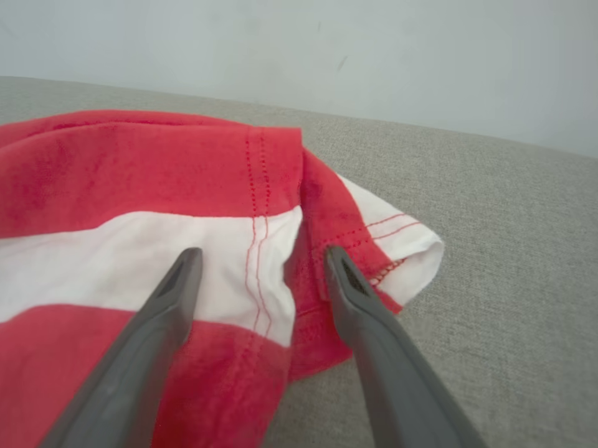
Say which is nearer to the lens: the spot at pixel [579, 50] or the spot at pixel [78, 45].
the spot at pixel [579, 50]
Tell me whether the spot at pixel [597, 22] is closer to the camera than the spot at pixel [191, 33]. Return a boolean.
true
The spot at pixel [579, 50] from the spot at pixel [429, 78], distance? No need to be exact.
14 centimetres
From the camera, how far is the spot at pixel [425, 81]? No need to be exact.
39 centimetres
